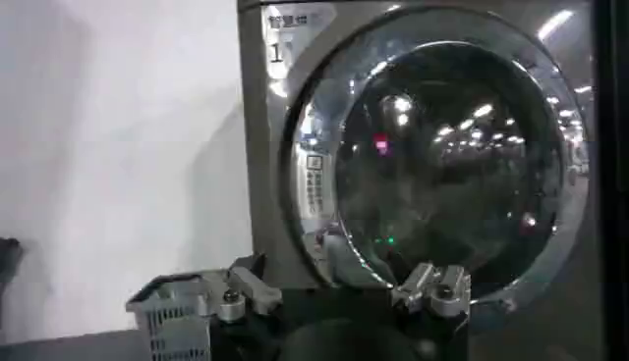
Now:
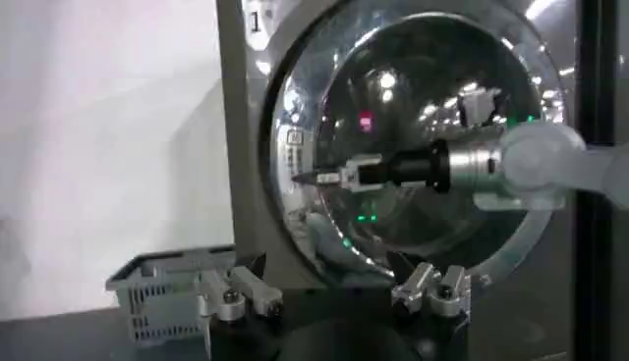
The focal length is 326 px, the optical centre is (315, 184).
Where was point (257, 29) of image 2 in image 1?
[277, 60]
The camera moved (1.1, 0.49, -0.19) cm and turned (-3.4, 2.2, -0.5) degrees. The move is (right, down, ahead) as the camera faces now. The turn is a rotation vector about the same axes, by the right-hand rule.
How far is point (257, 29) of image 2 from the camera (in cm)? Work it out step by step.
In image 1: (277, 60)
Lens distortion: small
Without the rotation = (277, 60) rotated by (3.4, -2.2, 0.5) degrees = (264, 36)
Shift in x = 264 − 257 = 7 px, too small to triangulate
Depth ≈ 50.5 cm
